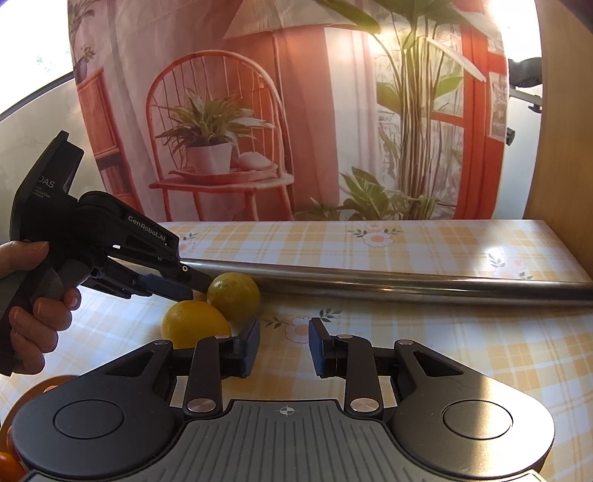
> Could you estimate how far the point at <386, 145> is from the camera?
Estimated at 527 millimetres.
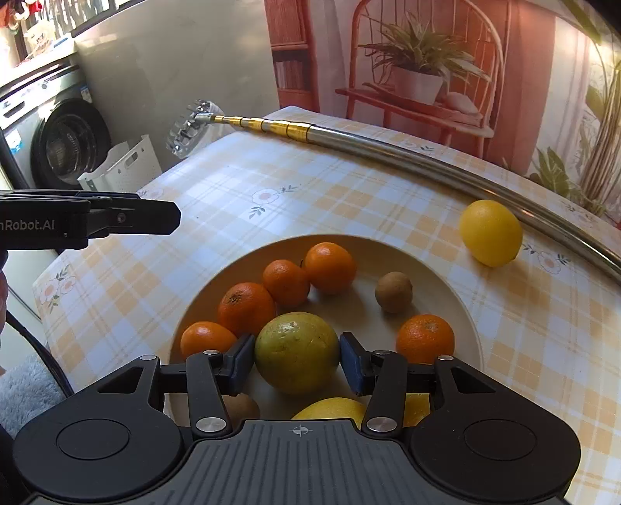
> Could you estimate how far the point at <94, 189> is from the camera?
Estimated at 868 millimetres.
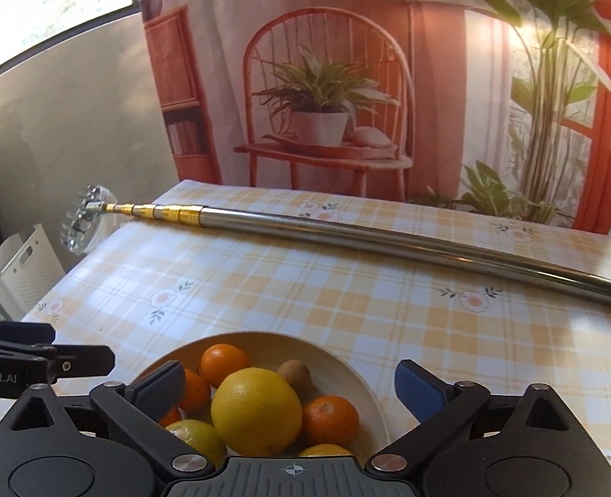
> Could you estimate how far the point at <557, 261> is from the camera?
Estimated at 337 millimetres.
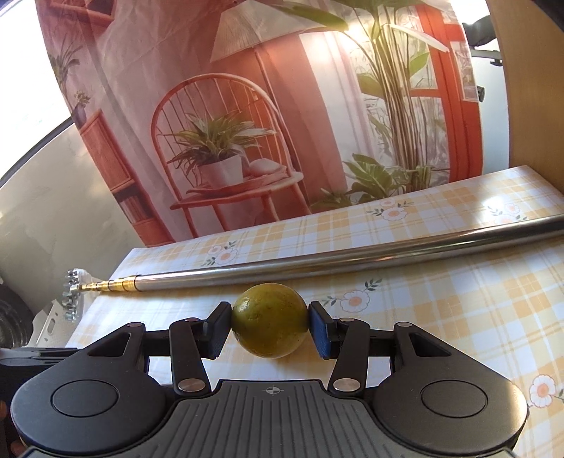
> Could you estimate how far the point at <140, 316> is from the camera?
Estimated at 368 millimetres.
